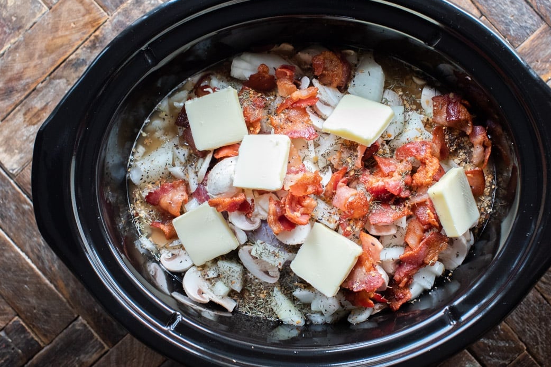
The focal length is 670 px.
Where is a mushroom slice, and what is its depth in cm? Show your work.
Location: (258, 265)
Endpoints: (238, 250), (276, 281)
Apparent span = sqrt((276 - 238)**2 + (281 - 250)**2) = 49 px
Real span ~ 3.4 cm
Depth = focal length * real span / apparent span = 670 * 3.4 / 49 = 46.5 cm
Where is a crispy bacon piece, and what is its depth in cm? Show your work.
Location: (294, 124)
Endpoints: (269, 116), (317, 132)
Apparent span = sqrt((317 - 269)**2 + (132 - 116)**2) = 51 px
Real span ~ 3.4 cm
Depth = focal length * real span / apparent span = 670 * 3.4 / 51 = 44.7 cm
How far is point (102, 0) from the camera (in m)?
0.509
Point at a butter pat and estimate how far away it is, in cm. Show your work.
Location: (325, 259)
Endpoints: (314, 287), (336, 233)
Apparent span = sqrt((336 - 314)**2 + (287 - 233)**2) = 58 px
Real span ~ 3.9 cm
Depth = focal length * real span / apparent span = 670 * 3.9 / 58 = 45.1 cm
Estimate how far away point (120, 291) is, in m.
0.426
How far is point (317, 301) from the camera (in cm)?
46.8
